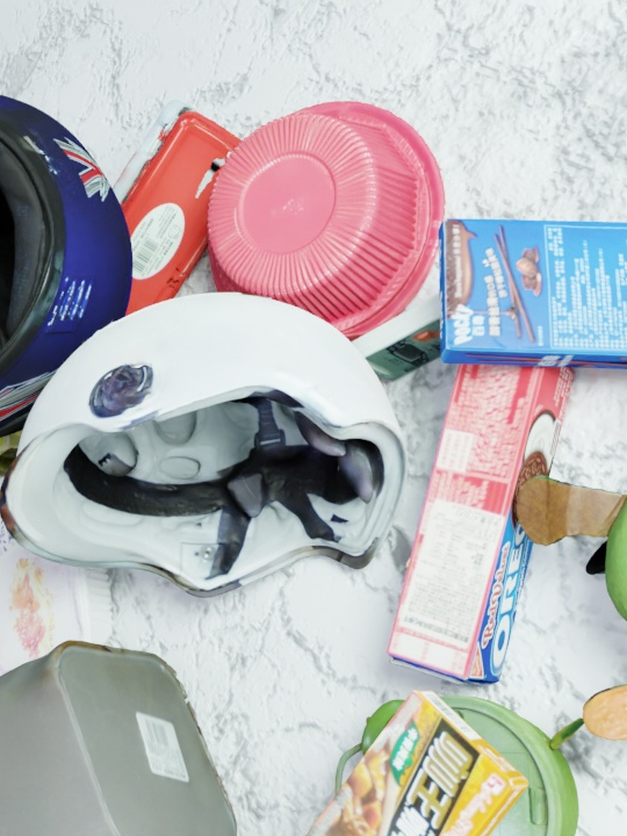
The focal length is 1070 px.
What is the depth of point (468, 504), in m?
0.631
